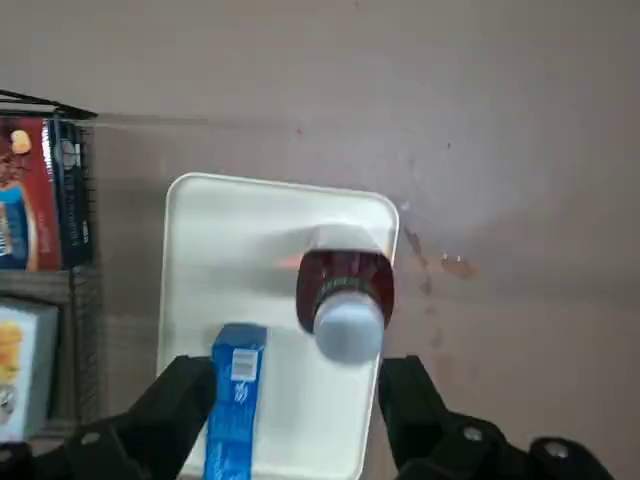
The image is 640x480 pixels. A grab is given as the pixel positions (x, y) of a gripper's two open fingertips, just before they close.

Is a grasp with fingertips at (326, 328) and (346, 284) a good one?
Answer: No

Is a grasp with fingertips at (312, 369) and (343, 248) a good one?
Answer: Yes

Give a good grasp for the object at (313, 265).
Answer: [[305, 362], [404, 274]]

